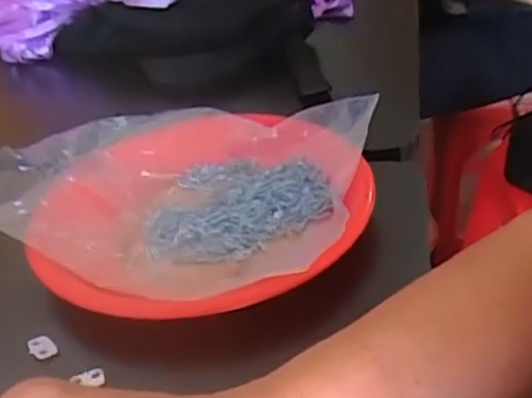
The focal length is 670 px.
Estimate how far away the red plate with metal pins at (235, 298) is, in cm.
45.3
